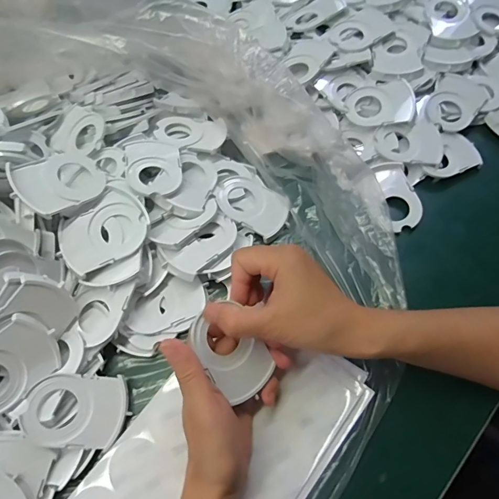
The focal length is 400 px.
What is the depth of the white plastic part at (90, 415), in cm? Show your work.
Edge pixels: (19, 416), (125, 416)
Real span ≈ 8.5 cm
Span in pixels = 125 - 19 = 106 px
Depth = focal length * real span / span in pixels = 400 * 8.5 / 106 = 32.1 cm
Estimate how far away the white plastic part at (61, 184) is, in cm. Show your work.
Edge pixels: (14, 192), (104, 173)
Real span ≈ 8.4 cm
Span in pixels = sqrt((104 - 14)^2 + (192 - 173)^2) = 92 px
Depth = focal length * real span / span in pixels = 400 * 8.4 / 92 = 36.5 cm
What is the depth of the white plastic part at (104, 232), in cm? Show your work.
Edge pixels: (65, 262), (143, 204)
Real span ≈ 8.9 cm
Span in pixels = sqrt((143 - 65)^2 + (262 - 204)^2) = 97 px
Depth = focal length * real span / span in pixels = 400 * 8.9 / 97 = 36.7 cm
